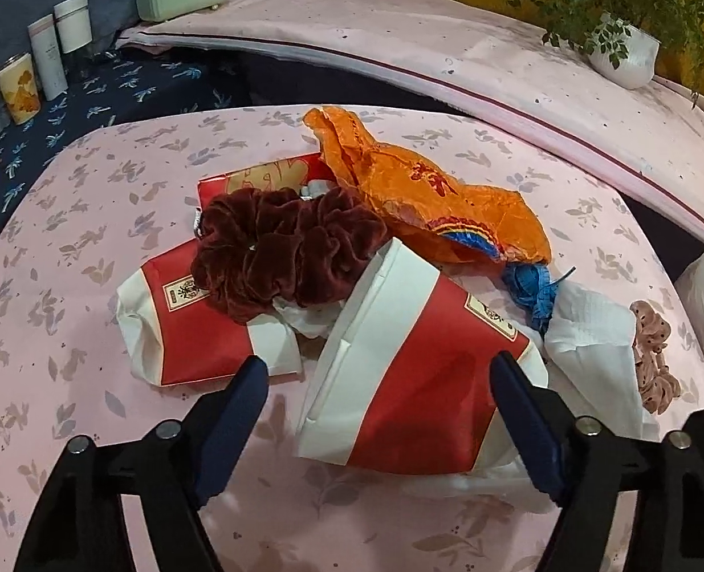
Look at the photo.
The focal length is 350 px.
**How far is the pink tablecloth at (91, 211) from me, looking through this camera? A rough figure will do.**
Roughly 10 in

**How far off is pixel (381, 115) from pixel (187, 451)? A rough figure will do.**
Roughly 13 in

**Checking: how far is pixel (327, 69) from my camera right now? A rough figure will do.**
Roughly 15 in

**Between pixel (381, 115) and pixel (480, 202), which is further from where the shot was taken?**
Pixel (381, 115)

**Estimate the distance from the camera to pixel (644, 341). A rough figure will do.**
Roughly 7 in

**For pixel (581, 172) and pixel (187, 451), which is farther from the camera?**
Pixel (581, 172)

**Report the depth value at pixel (298, 270). A rough figure will do.**
Roughly 5 in

